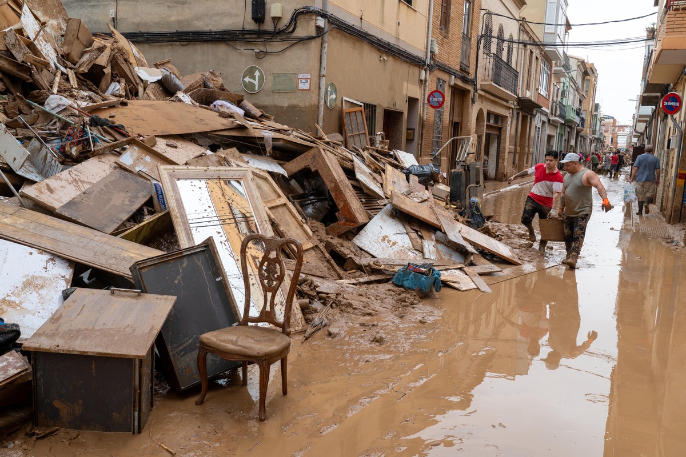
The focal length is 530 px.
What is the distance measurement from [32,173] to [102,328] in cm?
302

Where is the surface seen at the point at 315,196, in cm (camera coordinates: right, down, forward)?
(-41, -47, 785)

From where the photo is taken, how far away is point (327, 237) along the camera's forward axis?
682 cm

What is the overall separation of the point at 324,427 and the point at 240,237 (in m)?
2.30

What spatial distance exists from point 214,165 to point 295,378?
3281 mm

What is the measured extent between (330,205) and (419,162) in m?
8.37

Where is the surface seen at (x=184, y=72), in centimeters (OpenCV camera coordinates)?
(-332, -327, 1110)

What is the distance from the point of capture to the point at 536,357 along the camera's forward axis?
14.8 ft

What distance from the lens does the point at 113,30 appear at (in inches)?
385

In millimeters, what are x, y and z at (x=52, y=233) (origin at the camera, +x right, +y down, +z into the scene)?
(-2399, 45, 4363)

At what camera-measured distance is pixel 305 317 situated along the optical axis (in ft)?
16.5

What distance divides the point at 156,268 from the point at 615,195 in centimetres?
1982

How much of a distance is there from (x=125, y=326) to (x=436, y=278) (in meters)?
3.66

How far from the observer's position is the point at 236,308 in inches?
159

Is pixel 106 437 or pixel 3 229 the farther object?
pixel 3 229

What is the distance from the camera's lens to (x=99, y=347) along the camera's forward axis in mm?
3014

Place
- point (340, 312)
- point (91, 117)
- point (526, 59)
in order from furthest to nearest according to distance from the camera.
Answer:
point (526, 59), point (91, 117), point (340, 312)

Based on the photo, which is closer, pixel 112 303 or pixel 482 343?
pixel 112 303

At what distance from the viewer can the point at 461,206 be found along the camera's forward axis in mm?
10383

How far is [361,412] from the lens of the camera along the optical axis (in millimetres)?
3488

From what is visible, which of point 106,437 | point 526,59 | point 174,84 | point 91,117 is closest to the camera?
point 106,437

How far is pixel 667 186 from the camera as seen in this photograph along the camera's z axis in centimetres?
1356

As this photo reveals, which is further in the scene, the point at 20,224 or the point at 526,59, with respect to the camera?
the point at 526,59
